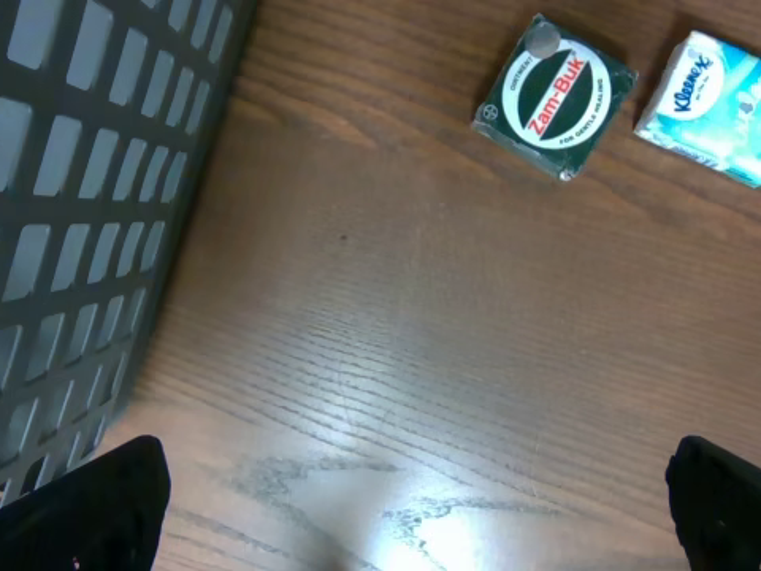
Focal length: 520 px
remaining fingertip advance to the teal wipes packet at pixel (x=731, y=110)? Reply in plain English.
To be level with the teal wipes packet at pixel (x=731, y=110), the gripper must still advance 20.1 centimeters.
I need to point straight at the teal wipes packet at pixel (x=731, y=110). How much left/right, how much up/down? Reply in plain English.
Aiming the tool tip at the teal wipes packet at pixel (x=731, y=110) without moving forward requires 16.1 centimeters right and 3.9 centimeters up.
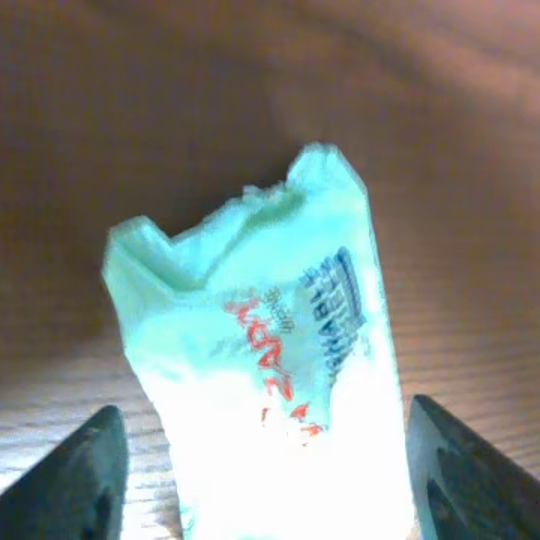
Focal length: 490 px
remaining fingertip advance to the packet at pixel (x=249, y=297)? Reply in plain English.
To be level with the packet at pixel (x=249, y=297), the gripper must still advance 1.5 centimeters.
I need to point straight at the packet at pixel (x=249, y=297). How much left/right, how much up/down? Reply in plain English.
Aiming the tool tip at the packet at pixel (x=249, y=297) without moving forward requires 0.1 centimeters left and 2.5 centimeters up.
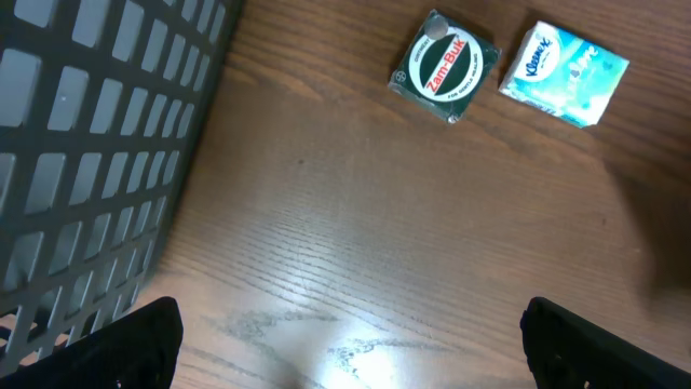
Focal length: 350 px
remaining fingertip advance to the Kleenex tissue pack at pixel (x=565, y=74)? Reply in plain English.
To be level with the Kleenex tissue pack at pixel (x=565, y=74), the gripper must still advance 20.1 centimeters.
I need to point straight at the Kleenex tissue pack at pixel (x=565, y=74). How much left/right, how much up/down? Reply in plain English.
Aiming the tool tip at the Kleenex tissue pack at pixel (x=565, y=74) without moving forward requires 16.1 centimeters right and 4.0 centimeters up.
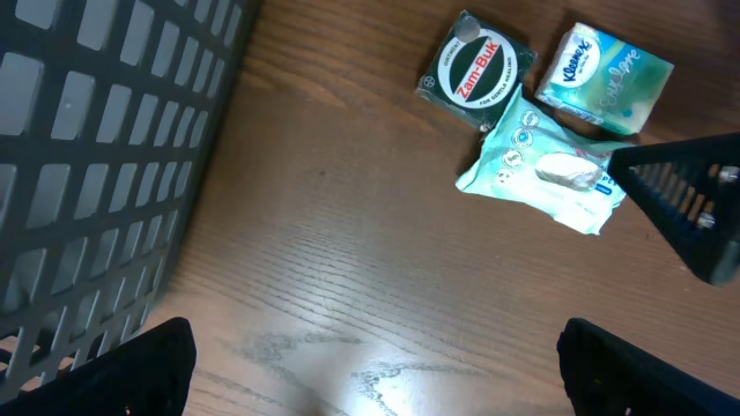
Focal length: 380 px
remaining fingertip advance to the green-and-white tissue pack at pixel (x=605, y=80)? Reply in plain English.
To be level with the green-and-white tissue pack at pixel (x=605, y=80), the gripper must still advance 20.0 centimeters.
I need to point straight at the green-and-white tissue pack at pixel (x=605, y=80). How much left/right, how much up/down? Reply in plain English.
Aiming the tool tip at the green-and-white tissue pack at pixel (x=605, y=80) without moving forward requires 16.1 centimeters right and 3.9 centimeters up.
